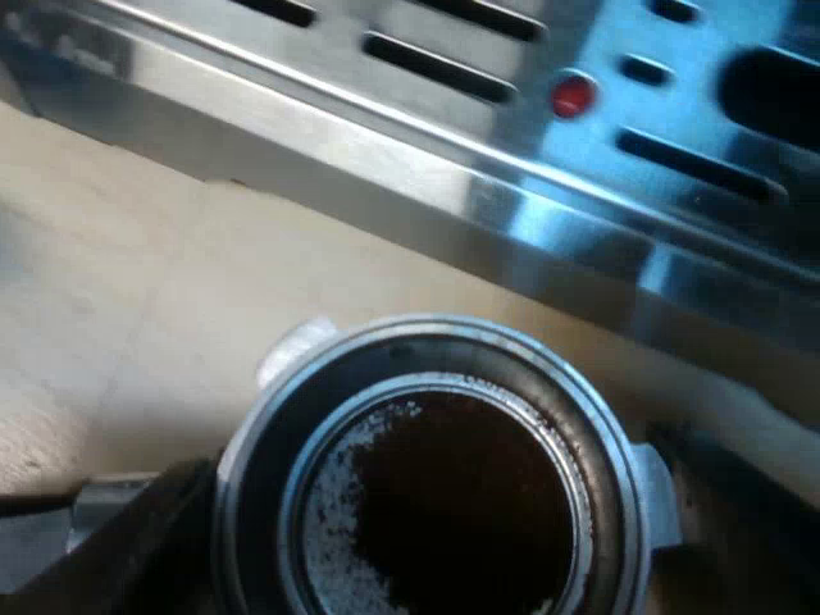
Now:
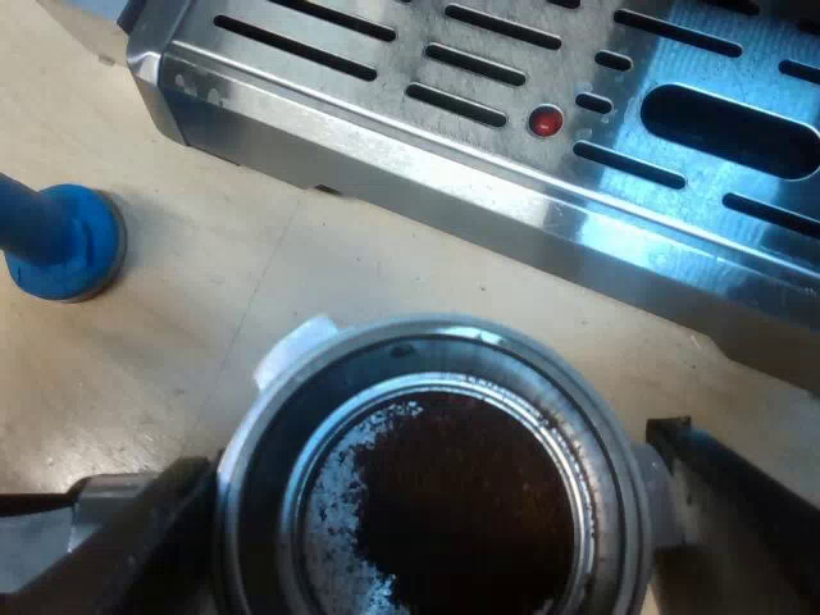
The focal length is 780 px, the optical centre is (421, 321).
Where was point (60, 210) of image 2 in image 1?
out of view
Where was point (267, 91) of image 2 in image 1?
[151, 42]
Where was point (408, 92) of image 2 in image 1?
[364, 47]
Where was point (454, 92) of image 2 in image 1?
[434, 50]
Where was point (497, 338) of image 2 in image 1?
moved
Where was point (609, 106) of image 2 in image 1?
[665, 76]
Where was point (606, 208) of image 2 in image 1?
[662, 228]
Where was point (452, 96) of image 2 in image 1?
[432, 55]
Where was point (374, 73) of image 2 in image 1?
[311, 15]
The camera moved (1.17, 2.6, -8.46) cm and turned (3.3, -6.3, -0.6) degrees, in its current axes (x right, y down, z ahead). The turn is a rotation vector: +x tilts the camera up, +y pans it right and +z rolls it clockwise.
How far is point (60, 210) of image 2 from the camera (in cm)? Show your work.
Same point in image 1: out of view, so can't triangulate
Depth by eye ≈ 31.5 cm
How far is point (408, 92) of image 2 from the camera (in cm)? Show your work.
Same point in image 1: (364, 47)
Lens distortion: small
Without the rotation = (364, 47) rotated by (-3.3, 6.3, 0.6) degrees = (453, 97)
Shift in x = 453 − 408 = 45 px
Pixels from centre = 453 − 421 = 32 px
Depth = (focal length × move right − pixels from centre × move ahead) / shift = (780 × 1.17 − 32 × (-8.46)) / 45 = (912.6 − (-270.72)) / 45 = 1183.32 / 45 = 26.3 cm
